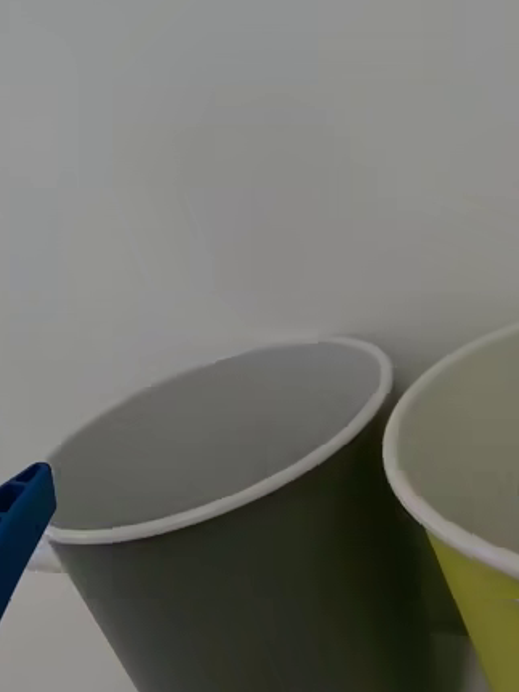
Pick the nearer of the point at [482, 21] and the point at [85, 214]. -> point at [482, 21]
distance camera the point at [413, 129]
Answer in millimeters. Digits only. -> 313
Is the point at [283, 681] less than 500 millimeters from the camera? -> Yes.
